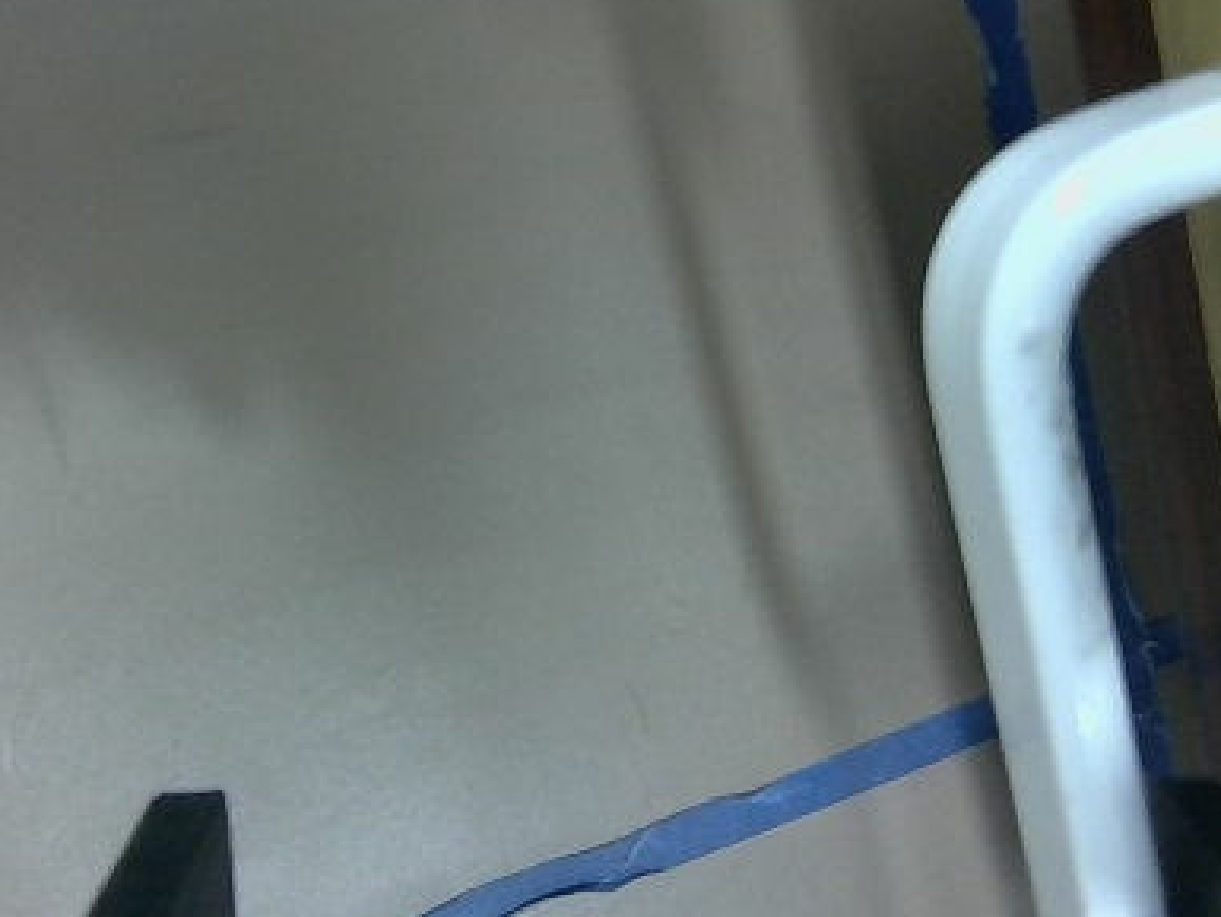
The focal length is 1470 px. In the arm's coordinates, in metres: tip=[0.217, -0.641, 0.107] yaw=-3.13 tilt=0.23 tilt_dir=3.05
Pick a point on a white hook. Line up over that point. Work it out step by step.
White hook: at (1054, 474)
Going straight down, the gripper lands at: (492, 525)
Gap right in the picture ≈ 0.046 m
Gap up in the picture ≈ 0.033 m
Picture right, in the arm's axes = (cos(yaw), sin(yaw)) = (cos(-3.13), sin(-3.13)) = (-1.000, -0.012)
Picture up, in the arm's axes = (-sin(yaw), cos(yaw)) = (0.012, -1.000)
Move = gap right × picture right + gap up × picture up = 0.046 × (-1.000, -0.012) + 0.033 × (0.012, -1.000) = (-0.046, -0.034) m
New position = tip + move = (0.217, -0.641) + (-0.046, -0.034) = (0.171, -0.675) m
Length of the move = √((-0.046)² + (-0.034)²) = 0.057 m
Lined up to begin with (within 0.02 m)? 0.057 ≥ 0.02, so no
